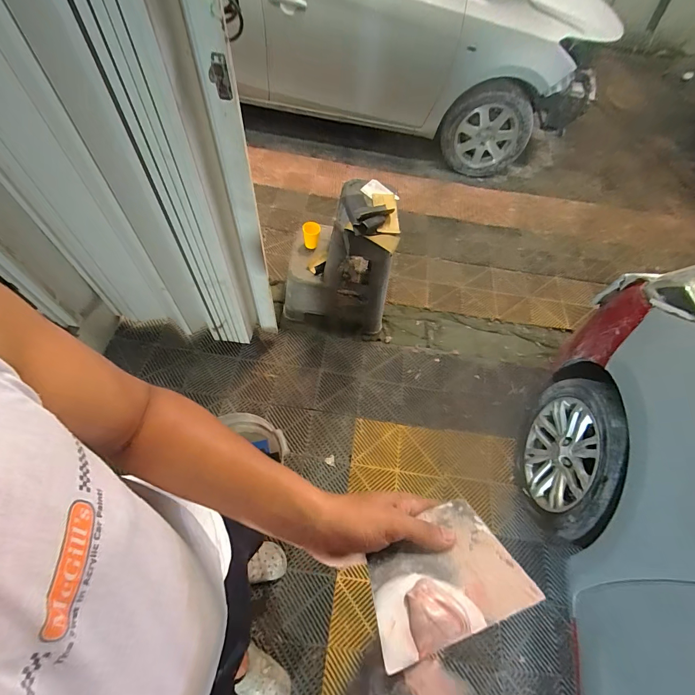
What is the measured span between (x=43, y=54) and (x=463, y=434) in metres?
1.693

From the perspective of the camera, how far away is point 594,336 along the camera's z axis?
4.088ft

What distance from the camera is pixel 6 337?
224 mm

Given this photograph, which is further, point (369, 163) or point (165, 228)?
point (369, 163)

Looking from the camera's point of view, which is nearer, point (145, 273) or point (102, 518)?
point (102, 518)

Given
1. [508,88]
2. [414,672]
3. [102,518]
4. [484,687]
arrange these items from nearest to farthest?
[102,518] < [414,672] < [484,687] < [508,88]

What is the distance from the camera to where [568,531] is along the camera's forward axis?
107.7 centimetres

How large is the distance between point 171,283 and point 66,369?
3.737ft

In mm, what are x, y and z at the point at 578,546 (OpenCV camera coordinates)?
(701, 604, 1041)

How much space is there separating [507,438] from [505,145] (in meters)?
2.016

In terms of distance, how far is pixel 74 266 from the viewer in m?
1.324

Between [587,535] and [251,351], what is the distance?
4.739ft

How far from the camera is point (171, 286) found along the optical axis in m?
1.309

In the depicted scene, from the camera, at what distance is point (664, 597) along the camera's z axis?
75.5 centimetres

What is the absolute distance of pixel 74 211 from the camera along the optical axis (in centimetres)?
109.3

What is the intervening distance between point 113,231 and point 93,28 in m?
0.646

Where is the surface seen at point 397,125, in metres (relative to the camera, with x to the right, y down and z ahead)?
(0.350, -1.551, 2.398)

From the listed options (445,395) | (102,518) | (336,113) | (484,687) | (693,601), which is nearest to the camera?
(102,518)

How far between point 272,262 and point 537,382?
5.198ft

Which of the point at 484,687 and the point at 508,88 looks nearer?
the point at 484,687

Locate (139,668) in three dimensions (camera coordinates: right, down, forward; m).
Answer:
(-0.158, 0.243, 0.259)

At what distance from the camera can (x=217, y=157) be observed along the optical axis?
35.35 inches

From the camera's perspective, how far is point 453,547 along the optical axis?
32.6 cm
